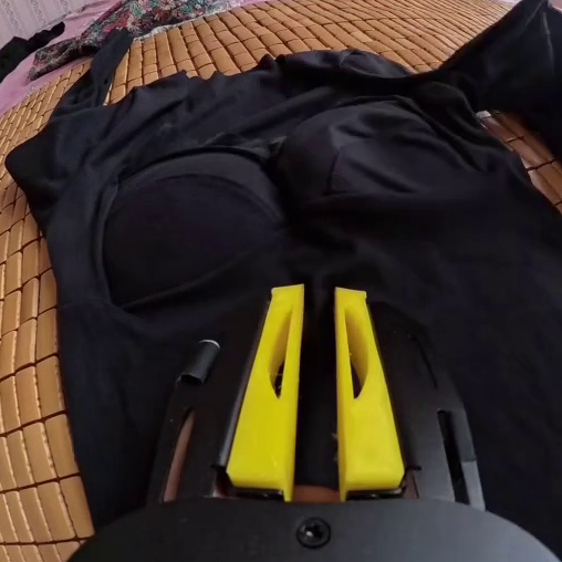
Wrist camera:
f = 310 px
In this picture, how far from the camera is the spot at (x=221, y=245) in metres?
Answer: 0.210 m.
Give me the range from the camera to the spot at (x=68, y=179). [metres]
Answer: 0.263 m.
Give me the depth of the spot at (x=288, y=62). [metres]
Answer: 0.322 m.
